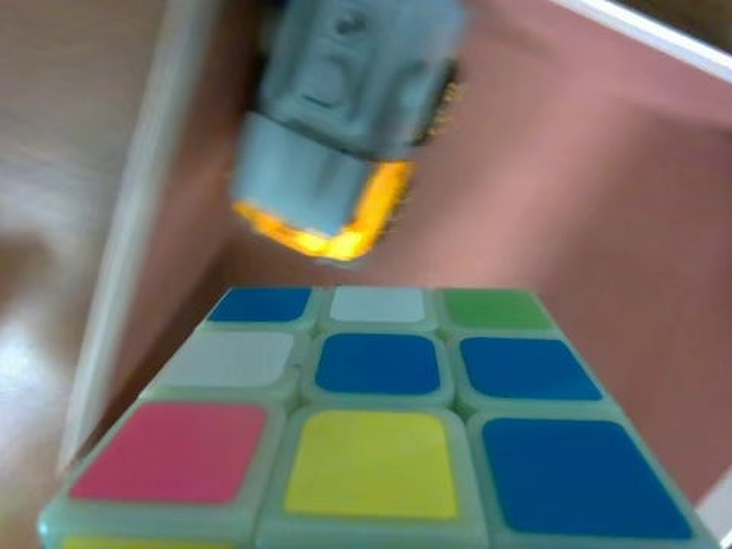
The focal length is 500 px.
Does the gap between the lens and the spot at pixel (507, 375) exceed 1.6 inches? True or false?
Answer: true
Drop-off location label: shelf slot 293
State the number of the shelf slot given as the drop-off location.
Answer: The drop-off location is shelf slot 293.
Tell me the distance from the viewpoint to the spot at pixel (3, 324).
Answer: 10.7 inches
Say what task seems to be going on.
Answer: A puzzle cube seems to be being handled over what looks like a box or tray.
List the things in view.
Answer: There is a puzzle cube, a blurry grey object with an orange edge, a reddish-brown box-like area with pale edges, and a shiny brown surface.
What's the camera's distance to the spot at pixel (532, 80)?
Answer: 7.5 inches
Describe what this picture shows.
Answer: A puzzle cube with coloured squares fills the foreground, with a blurry grey object with a bright orange edge behind it and a reddish-brown, pale-edged area that looks like the inside of a box or tray.
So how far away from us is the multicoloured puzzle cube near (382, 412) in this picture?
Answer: 2.6 inches
